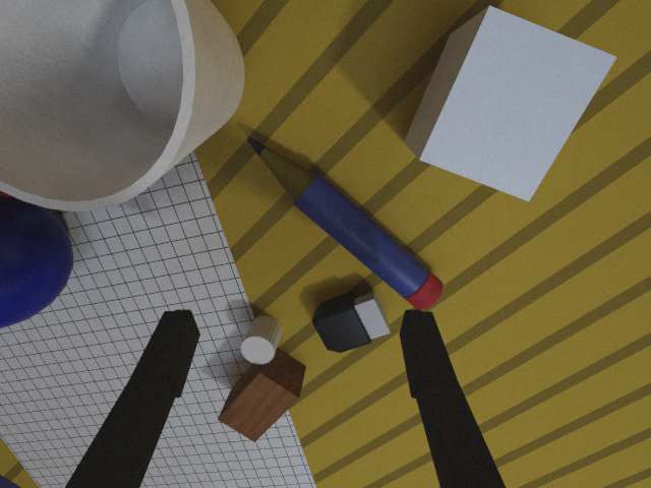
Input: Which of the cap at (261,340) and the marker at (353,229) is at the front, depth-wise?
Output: The nearer one is the marker.
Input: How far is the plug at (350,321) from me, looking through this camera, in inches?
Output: Roughly 7.2 in.
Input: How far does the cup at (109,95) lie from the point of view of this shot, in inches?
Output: Looks like 6.0 in.
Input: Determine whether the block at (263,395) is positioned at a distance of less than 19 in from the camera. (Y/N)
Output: Y
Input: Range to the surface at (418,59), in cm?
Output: 15.0 cm, roughly.
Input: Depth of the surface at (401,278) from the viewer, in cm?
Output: That's 16.9 cm.
